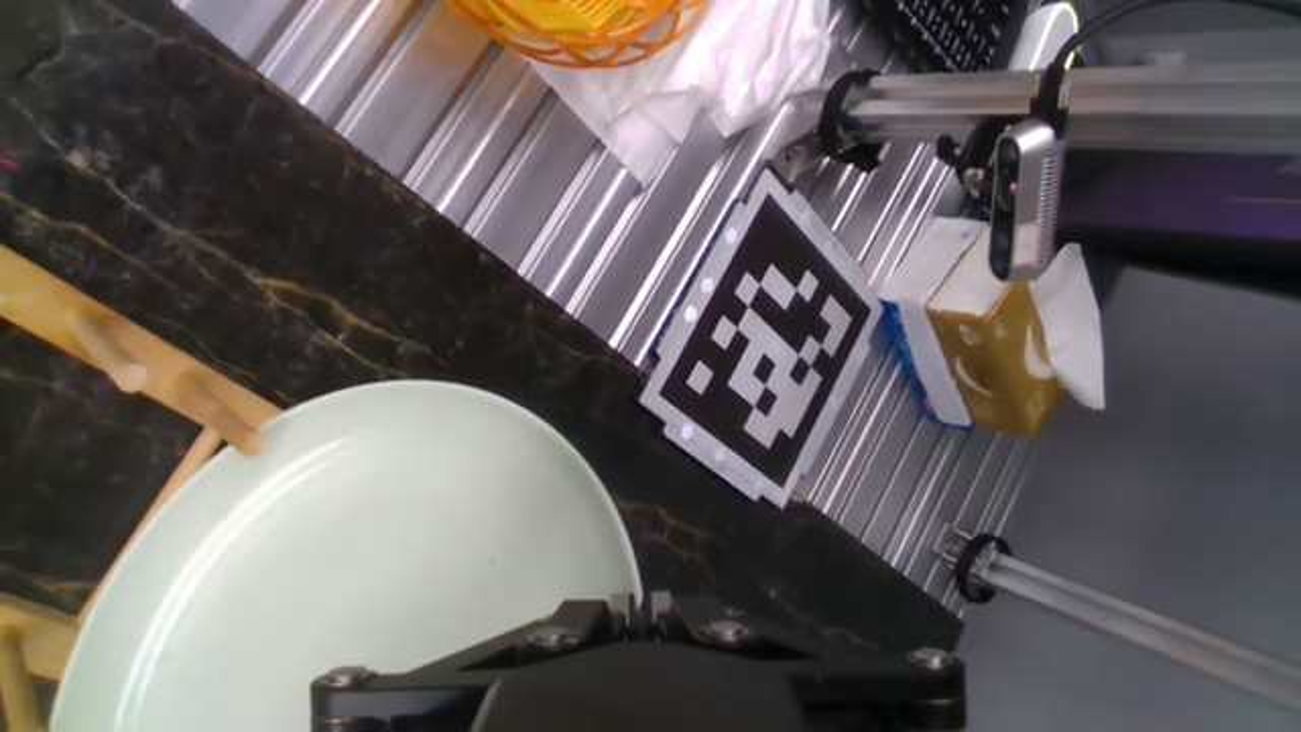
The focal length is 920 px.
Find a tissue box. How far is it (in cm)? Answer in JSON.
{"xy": [982, 308], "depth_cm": 64.0}
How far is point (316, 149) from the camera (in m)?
0.407
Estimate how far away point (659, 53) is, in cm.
50.6
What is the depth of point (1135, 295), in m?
1.094
